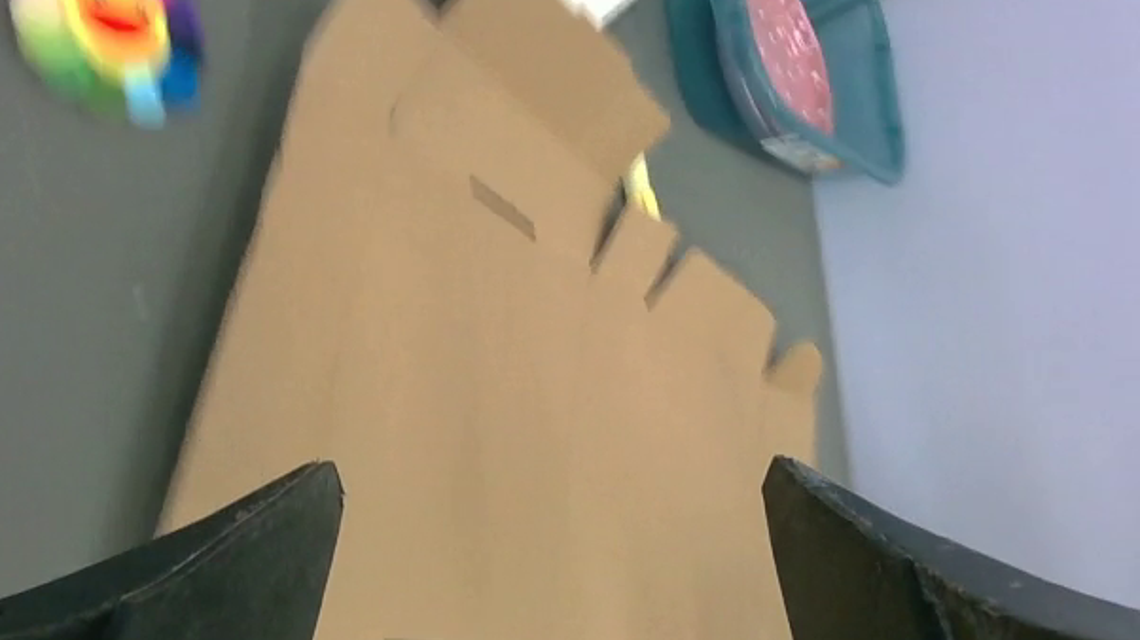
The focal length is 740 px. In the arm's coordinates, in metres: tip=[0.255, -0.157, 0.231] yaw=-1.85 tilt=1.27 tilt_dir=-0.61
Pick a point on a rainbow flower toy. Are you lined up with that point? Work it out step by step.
Rainbow flower toy: pixel (106, 25)
Spot straight below the gripper: (177, 523)
Error right in the picture: about -0.057 m
Error up in the picture: about 0.188 m
Picture right, in the arm's axes = (cos(yaw), sin(yaw)) = (cos(-1.85), sin(-1.85)) = (-0.276, -0.961)
Picture up, in the arm's axes = (-sin(yaw), cos(yaw)) = (0.961, -0.276)
Move = error right * picture right + error up * picture up = -0.057 * (-0.276, -0.961) + 0.188 * (0.961, -0.276) = (0.196, 0.003) m
New position = tip + move = (0.255, -0.157) + (0.196, 0.003) = (0.451, -0.154) m
Distance to move = sqrt(0.196^2 + 0.003^2) = 0.196 m
Lined up (within 0.02 m)? 0.196 >= 0.02, so no
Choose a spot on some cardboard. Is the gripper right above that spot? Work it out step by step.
Cardboard: pixel (553, 417)
Spot straight below the gripper: (177, 523)
Error right in the picture: about 0.214 m
Error up in the picture: about 0.075 m
Picture right, in the arm's axes = (cos(yaw), sin(yaw)) = (cos(-1.85), sin(-1.85)) = (-0.276, -0.961)
Picture up, in the arm's axes = (-sin(yaw), cos(yaw)) = (0.961, -0.276)
Move = error right * picture right + error up * picture up = 0.214 * (-0.276, -0.961) + 0.075 * (0.961, -0.276) = (0.013, -0.226) m
New position = tip + move = (0.255, -0.157) + (0.013, -0.226) = (0.268, -0.383) m
Distance to move = sqrt(0.013^2 + (-0.226)^2) = 0.226 m
Lined up (within 0.02 m)? 0.226 >= 0.02, so no
